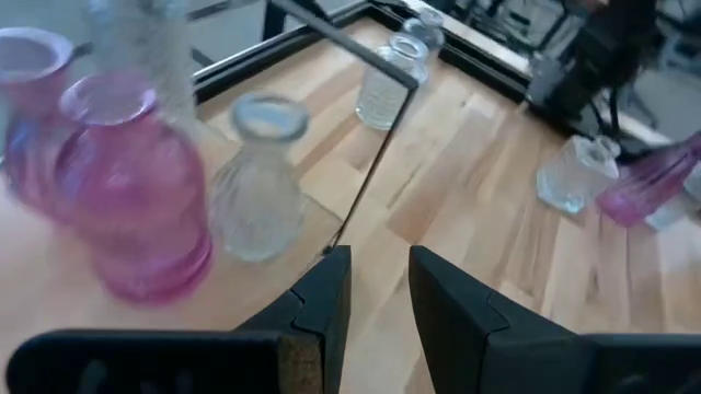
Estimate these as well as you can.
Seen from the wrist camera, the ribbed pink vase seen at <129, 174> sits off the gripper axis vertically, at 1.3 centimetres up.
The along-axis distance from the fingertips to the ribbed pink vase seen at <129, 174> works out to 5.3 centimetres.
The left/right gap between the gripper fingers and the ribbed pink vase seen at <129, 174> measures 10.9 centimetres to the left.
